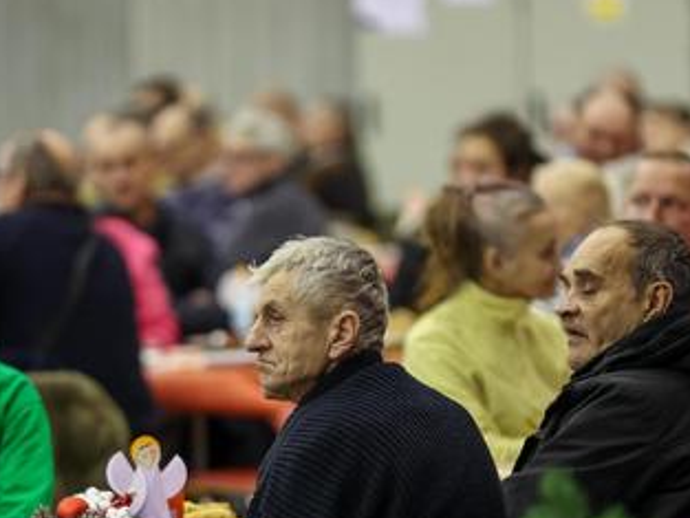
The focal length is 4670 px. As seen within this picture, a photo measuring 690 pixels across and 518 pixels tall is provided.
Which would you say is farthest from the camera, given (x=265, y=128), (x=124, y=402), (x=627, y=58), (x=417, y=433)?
(x=627, y=58)

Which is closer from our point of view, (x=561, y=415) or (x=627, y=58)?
(x=561, y=415)

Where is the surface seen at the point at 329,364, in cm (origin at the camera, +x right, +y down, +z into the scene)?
(-3, 19, 827)

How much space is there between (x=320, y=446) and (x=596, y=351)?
164 cm

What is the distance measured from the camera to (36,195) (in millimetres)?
14052

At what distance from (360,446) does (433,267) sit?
11.9ft

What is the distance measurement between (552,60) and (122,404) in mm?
9952

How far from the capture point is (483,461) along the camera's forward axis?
26.4ft

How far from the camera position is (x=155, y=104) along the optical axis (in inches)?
899

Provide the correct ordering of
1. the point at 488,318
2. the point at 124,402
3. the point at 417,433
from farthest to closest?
the point at 124,402 → the point at 488,318 → the point at 417,433

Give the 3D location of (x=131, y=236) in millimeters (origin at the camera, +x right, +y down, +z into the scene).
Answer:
(-759, -78, 16574)

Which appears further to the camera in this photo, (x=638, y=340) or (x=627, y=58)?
(x=627, y=58)

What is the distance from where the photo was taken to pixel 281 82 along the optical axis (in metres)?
26.2

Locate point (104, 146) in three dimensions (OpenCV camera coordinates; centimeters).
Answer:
(-91, -42, 1759)

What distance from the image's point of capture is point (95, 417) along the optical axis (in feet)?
37.5

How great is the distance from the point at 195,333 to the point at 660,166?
5.16 meters

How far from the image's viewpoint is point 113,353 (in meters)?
14.0

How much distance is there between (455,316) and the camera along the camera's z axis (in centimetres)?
1113

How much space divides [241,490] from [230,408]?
1.25 meters

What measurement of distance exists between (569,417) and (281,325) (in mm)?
786

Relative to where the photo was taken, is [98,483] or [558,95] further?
[558,95]

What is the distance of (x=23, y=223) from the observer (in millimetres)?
13763

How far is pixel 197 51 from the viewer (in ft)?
86.6
